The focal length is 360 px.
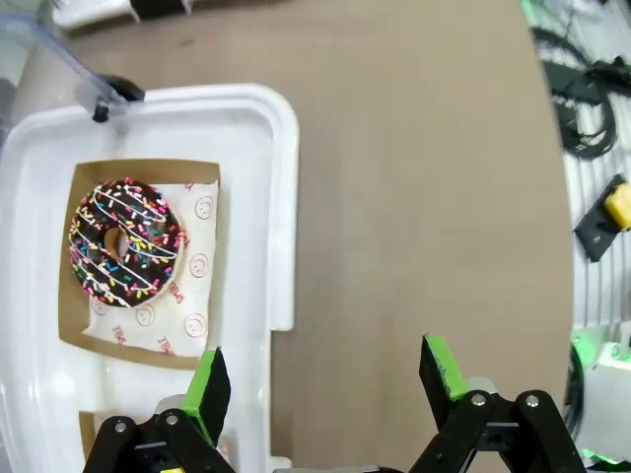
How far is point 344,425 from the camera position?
249 mm

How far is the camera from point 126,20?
0.30 meters

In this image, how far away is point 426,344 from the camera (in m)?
0.13

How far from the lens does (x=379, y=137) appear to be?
275mm

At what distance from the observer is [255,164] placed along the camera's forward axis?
0.26 m

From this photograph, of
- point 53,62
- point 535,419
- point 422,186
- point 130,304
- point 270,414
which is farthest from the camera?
point 53,62

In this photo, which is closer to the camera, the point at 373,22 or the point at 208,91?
the point at 208,91

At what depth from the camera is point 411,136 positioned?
0.28m

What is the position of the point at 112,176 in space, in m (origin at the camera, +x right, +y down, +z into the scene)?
(-0.159, -0.051, 0.247)

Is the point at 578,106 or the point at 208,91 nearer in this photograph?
the point at 208,91

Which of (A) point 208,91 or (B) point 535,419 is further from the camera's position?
(A) point 208,91

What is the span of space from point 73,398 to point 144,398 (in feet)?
0.27

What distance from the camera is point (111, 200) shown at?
22.5 centimetres

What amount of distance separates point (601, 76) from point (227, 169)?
0.63 m

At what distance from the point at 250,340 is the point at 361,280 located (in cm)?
9.2

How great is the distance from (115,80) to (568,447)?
0.31 meters

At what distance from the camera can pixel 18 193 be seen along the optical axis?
270 mm

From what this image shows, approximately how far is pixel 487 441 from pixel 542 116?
1.023 feet

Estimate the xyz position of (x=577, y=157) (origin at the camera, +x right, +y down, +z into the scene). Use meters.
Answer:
(0.394, -0.127, 0.424)

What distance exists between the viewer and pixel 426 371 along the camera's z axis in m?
0.13

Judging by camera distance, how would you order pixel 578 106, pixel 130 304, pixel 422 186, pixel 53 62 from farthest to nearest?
pixel 578 106 → pixel 53 62 → pixel 422 186 → pixel 130 304

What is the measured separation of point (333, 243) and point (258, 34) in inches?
8.04

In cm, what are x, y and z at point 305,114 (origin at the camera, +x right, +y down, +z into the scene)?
(-0.8, -10.3, 27.8)
